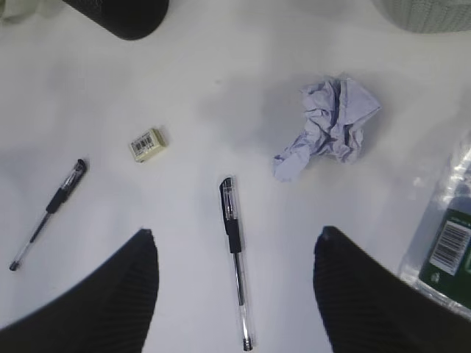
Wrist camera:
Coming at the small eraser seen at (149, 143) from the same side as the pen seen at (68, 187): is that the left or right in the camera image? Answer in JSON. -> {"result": "left"}
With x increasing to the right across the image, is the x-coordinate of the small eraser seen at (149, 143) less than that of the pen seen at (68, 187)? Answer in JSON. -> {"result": "no"}
